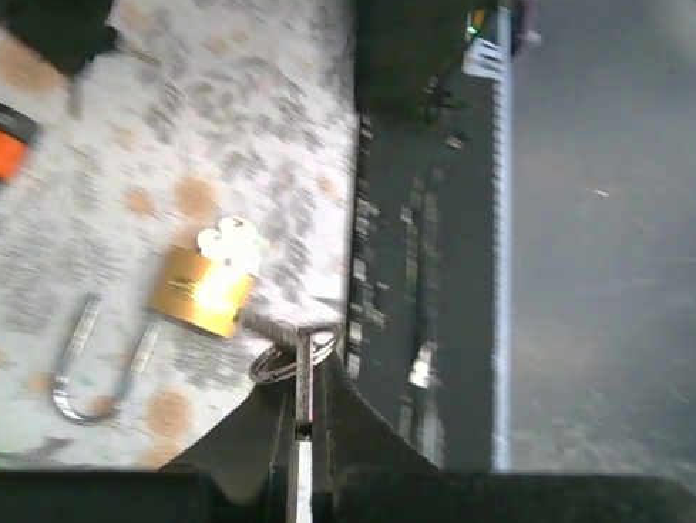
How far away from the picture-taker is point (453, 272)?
1.587 feet

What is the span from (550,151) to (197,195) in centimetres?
30.9

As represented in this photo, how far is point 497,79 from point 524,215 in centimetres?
12.2

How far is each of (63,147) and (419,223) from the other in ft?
0.864

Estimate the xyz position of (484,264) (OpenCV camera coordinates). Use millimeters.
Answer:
(108, 2, 496)

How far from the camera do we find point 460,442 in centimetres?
45.7

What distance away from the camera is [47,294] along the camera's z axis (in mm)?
378

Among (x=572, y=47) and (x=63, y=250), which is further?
(x=572, y=47)

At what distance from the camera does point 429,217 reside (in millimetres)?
487

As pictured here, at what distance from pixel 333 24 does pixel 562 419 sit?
0.365 meters

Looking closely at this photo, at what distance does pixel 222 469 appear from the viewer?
73 millimetres

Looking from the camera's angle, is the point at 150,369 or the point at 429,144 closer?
the point at 150,369

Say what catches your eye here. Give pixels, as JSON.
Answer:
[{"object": "small silver key", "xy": [302, 381]}]

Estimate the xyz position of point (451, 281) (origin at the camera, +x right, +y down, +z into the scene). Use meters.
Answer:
(0.080, 0.016, 0.482)

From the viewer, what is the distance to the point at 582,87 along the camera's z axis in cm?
57.2

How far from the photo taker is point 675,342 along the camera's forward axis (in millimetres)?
551

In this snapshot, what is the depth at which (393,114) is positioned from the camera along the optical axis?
0.492 meters

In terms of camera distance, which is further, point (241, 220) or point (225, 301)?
point (241, 220)
